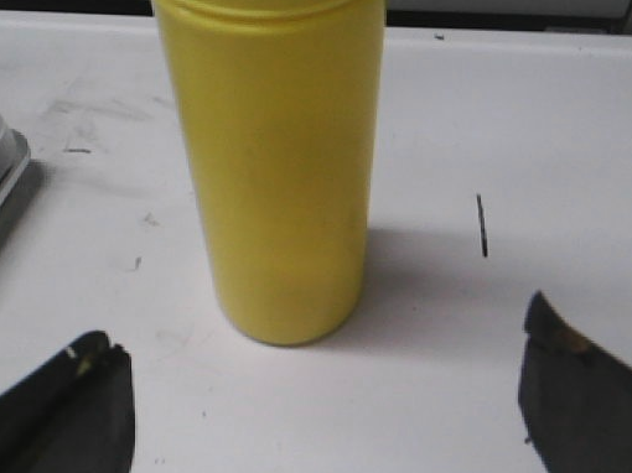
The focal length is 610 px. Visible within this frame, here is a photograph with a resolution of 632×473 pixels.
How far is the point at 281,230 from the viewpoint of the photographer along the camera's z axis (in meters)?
0.193

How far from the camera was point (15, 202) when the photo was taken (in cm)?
29.5

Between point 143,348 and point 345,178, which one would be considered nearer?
point 345,178

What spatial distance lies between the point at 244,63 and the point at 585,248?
0.645 ft

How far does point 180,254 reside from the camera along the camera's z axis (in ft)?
0.902

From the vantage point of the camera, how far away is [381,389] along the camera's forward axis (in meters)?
0.233

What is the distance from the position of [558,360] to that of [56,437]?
0.252ft

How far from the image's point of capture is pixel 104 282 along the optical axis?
0.265 m

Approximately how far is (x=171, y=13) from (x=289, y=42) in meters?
0.029

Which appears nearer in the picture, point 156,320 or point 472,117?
point 156,320

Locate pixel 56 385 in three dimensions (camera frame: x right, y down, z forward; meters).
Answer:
(-0.038, 0.022, 0.091)

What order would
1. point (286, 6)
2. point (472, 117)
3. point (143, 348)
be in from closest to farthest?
point (286, 6) → point (143, 348) → point (472, 117)

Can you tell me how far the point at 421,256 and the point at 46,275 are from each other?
0.165 metres

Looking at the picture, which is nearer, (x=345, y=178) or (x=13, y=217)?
(x=345, y=178)

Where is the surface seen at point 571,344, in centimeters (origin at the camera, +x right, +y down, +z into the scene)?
(4.1, 1.7, 10.0)

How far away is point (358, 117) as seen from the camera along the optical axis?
0.169 meters

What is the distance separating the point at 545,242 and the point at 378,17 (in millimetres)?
165

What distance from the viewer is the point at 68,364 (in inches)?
3.83

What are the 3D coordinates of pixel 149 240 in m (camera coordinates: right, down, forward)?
(-0.077, 0.002, 0.280)

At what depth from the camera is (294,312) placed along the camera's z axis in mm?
230

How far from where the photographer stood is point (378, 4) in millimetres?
149

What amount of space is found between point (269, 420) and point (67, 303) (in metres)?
0.101

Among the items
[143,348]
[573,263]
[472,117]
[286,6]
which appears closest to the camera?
[286,6]
